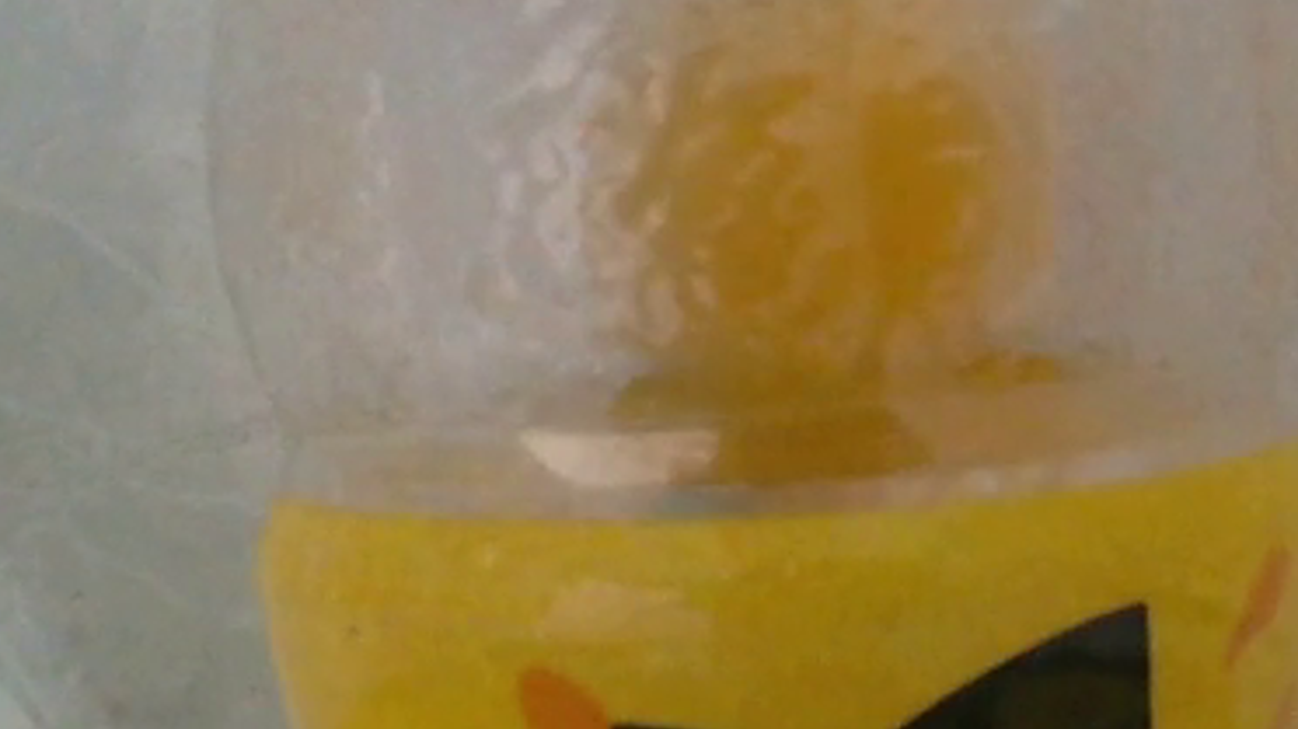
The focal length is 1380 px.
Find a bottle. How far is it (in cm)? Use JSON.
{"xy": [765, 169], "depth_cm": 9.0}
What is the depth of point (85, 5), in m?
0.12
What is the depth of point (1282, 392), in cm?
11.1
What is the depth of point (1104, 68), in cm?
10.9
